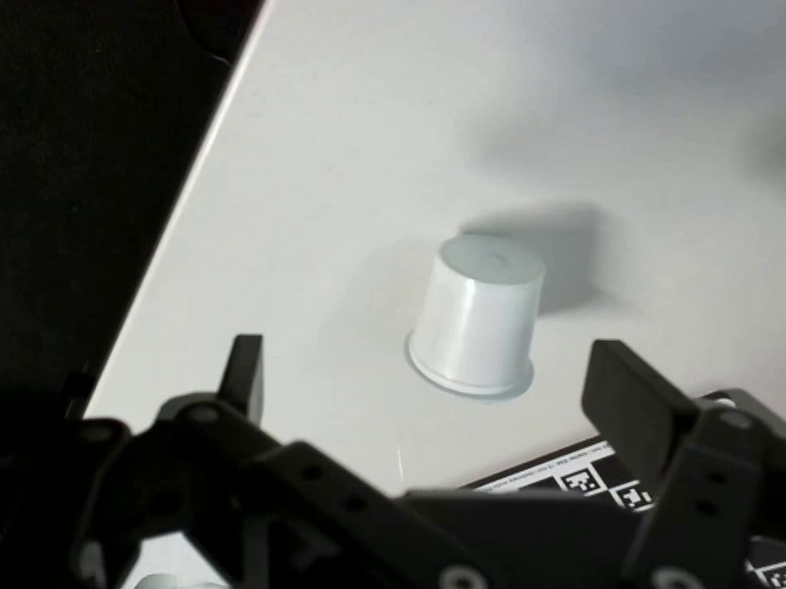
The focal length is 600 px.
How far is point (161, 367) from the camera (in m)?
0.281
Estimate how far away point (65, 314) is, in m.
1.486
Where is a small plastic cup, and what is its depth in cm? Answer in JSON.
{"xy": [476, 331], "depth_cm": 20.5}
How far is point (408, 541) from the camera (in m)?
0.075
